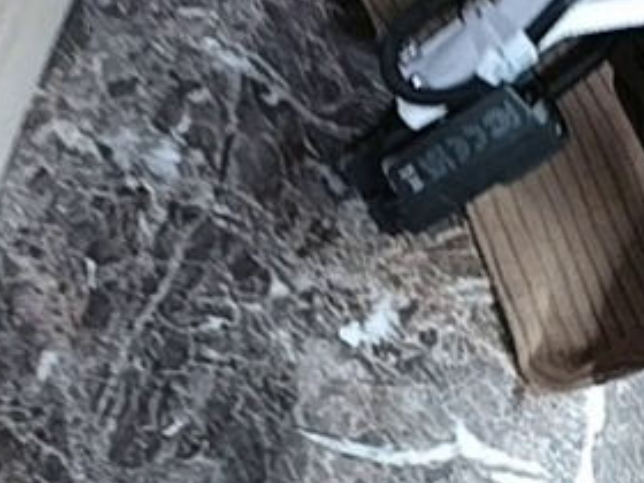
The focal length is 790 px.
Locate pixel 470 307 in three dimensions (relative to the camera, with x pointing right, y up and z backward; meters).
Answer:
(0.044, -0.020, -0.233)

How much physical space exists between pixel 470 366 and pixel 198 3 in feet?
0.476

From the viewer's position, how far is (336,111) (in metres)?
0.246

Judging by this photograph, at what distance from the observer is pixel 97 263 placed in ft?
0.741

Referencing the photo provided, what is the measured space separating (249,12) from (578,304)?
0.142 metres

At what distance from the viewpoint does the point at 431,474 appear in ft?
0.717

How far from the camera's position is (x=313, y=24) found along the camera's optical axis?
25.4 centimetres

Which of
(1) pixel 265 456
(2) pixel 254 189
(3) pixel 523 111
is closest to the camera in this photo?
(3) pixel 523 111

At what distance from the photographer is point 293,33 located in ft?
0.828

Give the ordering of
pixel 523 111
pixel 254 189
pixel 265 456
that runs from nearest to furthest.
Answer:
pixel 523 111, pixel 265 456, pixel 254 189

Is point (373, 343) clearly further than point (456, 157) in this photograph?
Yes

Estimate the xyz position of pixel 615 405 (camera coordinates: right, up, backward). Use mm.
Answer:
(89, -52, -229)

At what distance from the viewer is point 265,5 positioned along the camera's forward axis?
0.254m

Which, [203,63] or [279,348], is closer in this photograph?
[279,348]

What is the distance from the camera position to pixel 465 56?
0.564 ft

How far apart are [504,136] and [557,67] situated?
0.075 ft

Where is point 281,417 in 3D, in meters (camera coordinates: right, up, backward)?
(-0.012, -0.049, -0.219)

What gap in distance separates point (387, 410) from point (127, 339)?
7.7 centimetres

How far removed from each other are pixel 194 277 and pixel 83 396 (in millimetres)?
47

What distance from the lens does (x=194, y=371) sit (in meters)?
0.220

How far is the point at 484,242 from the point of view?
0.782 ft

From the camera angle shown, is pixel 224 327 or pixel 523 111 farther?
pixel 224 327

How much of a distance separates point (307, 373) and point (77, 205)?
0.084 metres
